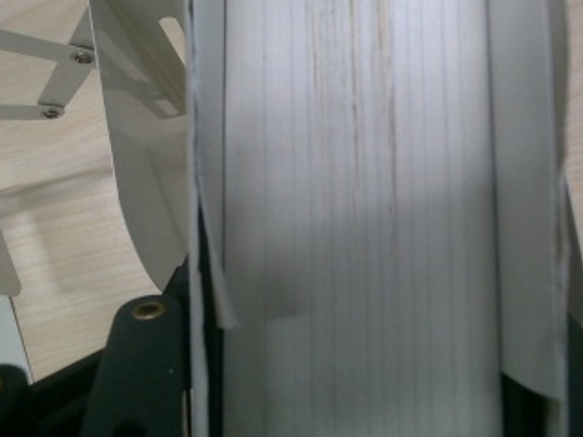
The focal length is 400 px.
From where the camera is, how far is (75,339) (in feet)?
0.799

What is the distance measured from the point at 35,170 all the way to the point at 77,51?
0.137m

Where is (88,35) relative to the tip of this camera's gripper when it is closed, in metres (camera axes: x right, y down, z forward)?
(-0.079, -0.074, 0.026)

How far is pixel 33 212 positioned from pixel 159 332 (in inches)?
9.12

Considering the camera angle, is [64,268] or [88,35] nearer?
[88,35]

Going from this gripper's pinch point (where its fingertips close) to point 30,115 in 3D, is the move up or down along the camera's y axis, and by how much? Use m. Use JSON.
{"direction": "up", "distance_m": 0.058}

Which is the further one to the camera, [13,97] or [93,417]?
[13,97]

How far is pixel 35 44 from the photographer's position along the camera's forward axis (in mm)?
137

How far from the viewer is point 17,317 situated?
0.243 metres

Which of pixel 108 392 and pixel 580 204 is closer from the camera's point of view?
pixel 108 392

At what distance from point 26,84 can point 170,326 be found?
0.862ft

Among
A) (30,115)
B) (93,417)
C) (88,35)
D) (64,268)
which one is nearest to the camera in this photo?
(93,417)

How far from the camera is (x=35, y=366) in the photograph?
0.791 feet

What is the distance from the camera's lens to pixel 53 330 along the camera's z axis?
0.243 meters

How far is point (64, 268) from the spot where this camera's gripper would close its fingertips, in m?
0.202

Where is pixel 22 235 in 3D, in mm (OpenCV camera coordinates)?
(-172, 11, 246)

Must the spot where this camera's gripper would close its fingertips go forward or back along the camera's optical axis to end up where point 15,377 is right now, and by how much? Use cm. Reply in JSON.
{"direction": "back", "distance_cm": 5.6}

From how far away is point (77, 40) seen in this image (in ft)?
0.463

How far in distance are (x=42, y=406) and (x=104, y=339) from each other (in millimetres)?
207

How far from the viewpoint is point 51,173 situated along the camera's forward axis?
0.250 m

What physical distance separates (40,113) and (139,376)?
0.605 feet

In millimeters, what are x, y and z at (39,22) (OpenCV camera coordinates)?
(-167, -130, 254)

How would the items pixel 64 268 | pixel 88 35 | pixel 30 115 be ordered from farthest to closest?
pixel 64 268 → pixel 30 115 → pixel 88 35

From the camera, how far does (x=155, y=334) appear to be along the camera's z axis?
0.066 metres

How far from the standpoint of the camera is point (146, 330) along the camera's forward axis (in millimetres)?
67

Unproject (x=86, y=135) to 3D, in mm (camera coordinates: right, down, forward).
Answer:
(-133, -54, 253)
